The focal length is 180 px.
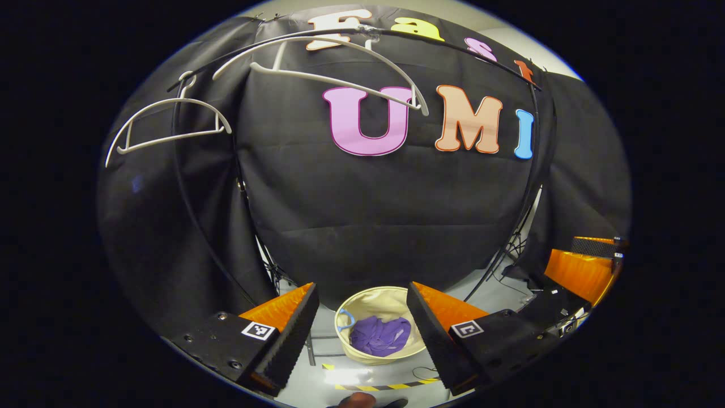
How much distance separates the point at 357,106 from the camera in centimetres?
52.2

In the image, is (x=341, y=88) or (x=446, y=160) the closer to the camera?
(x=341, y=88)

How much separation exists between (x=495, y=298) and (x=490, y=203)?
3.156ft

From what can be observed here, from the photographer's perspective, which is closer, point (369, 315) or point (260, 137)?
point (260, 137)

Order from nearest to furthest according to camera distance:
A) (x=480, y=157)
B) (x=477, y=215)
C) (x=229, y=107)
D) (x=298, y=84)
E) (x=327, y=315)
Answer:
(x=229, y=107)
(x=298, y=84)
(x=480, y=157)
(x=477, y=215)
(x=327, y=315)

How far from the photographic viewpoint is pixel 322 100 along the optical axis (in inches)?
19.97

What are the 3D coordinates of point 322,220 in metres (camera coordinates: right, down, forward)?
(-0.156, 0.056, 0.690)

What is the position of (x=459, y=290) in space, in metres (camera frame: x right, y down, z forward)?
(0.716, 0.700, 1.069)

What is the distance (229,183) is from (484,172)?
993 millimetres

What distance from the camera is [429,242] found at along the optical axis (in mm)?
768

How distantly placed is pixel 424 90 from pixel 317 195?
58.0 centimetres

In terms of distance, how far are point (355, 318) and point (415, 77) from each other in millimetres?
1151

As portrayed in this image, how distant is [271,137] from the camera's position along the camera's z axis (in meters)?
0.536

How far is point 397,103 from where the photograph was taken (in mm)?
512

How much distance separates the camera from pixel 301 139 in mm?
560

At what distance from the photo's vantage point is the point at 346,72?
457 mm

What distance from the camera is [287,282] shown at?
1.107 m
